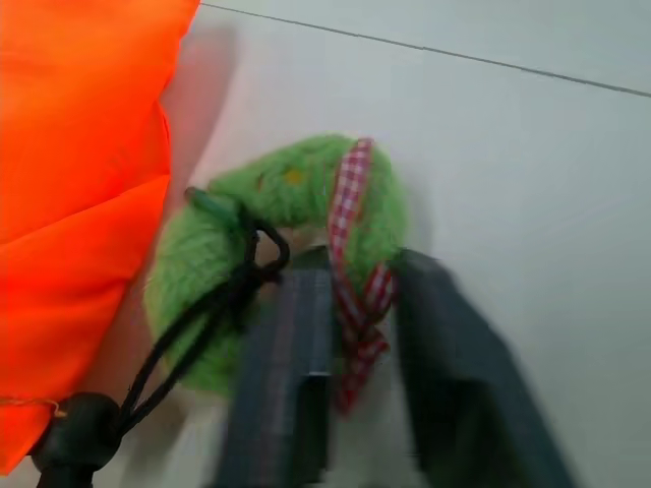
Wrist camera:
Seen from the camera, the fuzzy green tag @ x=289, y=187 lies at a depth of 103 millimetres.
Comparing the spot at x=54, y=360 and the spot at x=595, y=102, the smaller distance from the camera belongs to the spot at x=54, y=360.
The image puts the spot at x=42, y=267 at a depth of 103 millimetres.
